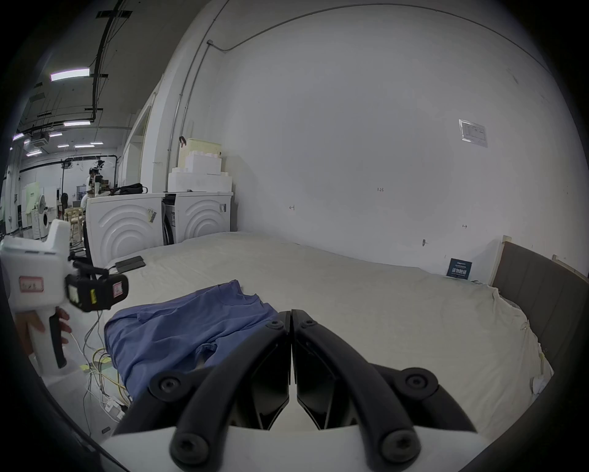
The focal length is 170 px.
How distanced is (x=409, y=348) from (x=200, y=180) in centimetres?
159.2

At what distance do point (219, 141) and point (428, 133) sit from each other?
2006 millimetres

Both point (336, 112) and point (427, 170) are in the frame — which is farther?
point (336, 112)

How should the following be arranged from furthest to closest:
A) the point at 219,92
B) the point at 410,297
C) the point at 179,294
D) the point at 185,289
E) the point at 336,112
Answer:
the point at 219,92, the point at 336,112, the point at 410,297, the point at 185,289, the point at 179,294

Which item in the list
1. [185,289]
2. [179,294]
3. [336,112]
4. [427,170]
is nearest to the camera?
[179,294]

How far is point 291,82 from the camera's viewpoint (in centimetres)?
115.7

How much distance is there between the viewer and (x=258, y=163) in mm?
1461

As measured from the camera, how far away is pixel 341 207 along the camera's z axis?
115.6 centimetres

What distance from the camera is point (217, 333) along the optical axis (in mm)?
352

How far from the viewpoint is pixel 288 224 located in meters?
1.392

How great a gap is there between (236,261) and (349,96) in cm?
134.6

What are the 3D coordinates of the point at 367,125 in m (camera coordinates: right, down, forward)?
(0.491, -0.750, 0.959)

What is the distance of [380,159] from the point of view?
0.968 meters

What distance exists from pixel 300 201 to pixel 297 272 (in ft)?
2.231

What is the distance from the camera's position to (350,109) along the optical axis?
0.988 metres

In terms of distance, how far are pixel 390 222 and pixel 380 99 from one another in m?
0.872

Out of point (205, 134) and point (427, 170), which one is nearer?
point (427, 170)

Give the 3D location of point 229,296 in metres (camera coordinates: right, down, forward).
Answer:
(-0.217, 0.199, 0.531)

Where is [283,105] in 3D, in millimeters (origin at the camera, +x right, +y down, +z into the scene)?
(-93, -1129, 1238)

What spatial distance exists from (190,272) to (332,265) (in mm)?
689

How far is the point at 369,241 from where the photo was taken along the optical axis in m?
1.090

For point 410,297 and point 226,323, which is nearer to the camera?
point 226,323

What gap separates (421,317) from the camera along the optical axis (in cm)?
45.4
